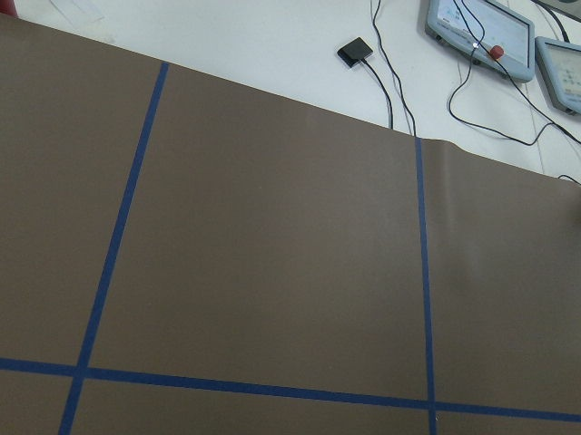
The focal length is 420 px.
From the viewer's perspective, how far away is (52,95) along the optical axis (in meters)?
0.50

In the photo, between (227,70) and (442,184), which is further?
(227,70)

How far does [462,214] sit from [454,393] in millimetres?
262

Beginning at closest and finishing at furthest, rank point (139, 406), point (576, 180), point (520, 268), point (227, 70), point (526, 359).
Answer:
point (139, 406)
point (526, 359)
point (520, 268)
point (227, 70)
point (576, 180)

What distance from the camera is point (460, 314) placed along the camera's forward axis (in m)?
0.58

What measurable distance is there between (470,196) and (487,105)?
375mm

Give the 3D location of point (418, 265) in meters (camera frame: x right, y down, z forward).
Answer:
(0.178, 0.065, 0.588)

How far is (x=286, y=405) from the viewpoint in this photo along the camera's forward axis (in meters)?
0.47

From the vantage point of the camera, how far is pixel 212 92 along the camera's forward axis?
1.888 feet

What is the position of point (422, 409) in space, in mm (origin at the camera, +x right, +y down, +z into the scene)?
(162, 233, 516)

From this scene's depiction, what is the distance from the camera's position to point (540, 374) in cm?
59.2

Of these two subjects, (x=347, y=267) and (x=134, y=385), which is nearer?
(x=134, y=385)

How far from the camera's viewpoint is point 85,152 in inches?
19.26

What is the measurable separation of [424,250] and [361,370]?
0.644 feet

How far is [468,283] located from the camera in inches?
23.88

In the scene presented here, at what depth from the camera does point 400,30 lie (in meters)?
0.93

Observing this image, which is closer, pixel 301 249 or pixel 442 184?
pixel 301 249

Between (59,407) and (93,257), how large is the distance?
148 mm

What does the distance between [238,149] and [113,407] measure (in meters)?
0.33

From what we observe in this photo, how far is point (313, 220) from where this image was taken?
0.56m

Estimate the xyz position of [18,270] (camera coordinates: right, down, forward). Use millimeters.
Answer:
(-274, 52, 424)

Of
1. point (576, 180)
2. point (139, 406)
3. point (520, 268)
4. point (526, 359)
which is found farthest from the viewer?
point (576, 180)

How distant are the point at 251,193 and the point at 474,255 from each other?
0.35m
